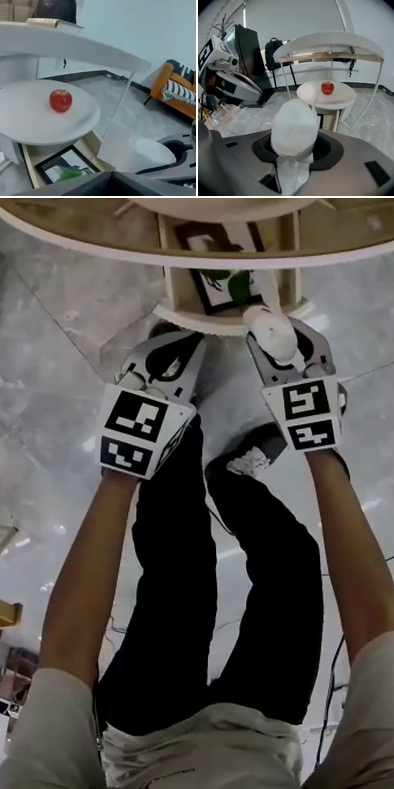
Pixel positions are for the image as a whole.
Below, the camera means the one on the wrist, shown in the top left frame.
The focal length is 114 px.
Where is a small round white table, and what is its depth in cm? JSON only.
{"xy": [20, 121], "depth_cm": 29.4}
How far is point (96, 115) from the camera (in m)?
0.45
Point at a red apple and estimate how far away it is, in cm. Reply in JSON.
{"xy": [62, 100], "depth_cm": 36.2}
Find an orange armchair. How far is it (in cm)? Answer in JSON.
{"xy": [190, 87], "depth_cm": 139.4}
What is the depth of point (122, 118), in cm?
92.3
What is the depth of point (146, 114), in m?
1.17
